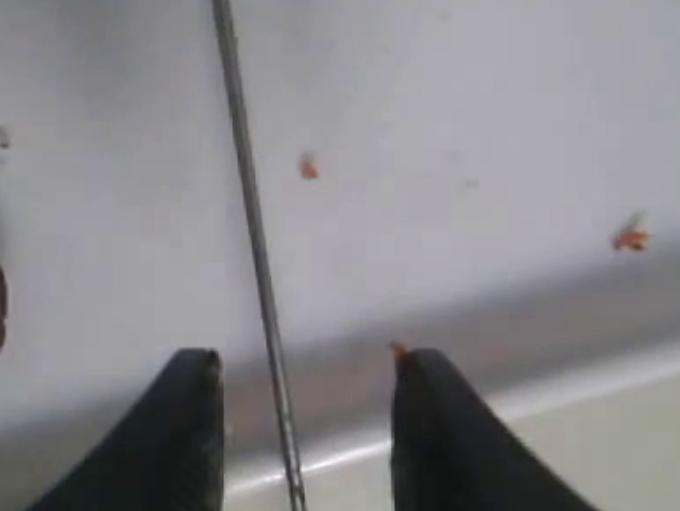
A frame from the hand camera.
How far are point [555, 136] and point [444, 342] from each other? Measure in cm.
about 4.2 centimeters
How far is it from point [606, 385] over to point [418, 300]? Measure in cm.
about 3.7 centimeters
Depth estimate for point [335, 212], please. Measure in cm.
about 15.2 centimeters
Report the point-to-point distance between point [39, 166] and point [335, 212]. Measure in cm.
about 5.1 centimeters
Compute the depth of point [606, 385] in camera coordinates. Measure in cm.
about 16.3 centimeters
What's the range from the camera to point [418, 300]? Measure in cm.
about 15.8 centimeters
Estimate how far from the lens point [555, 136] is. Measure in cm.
about 15.3 centimeters
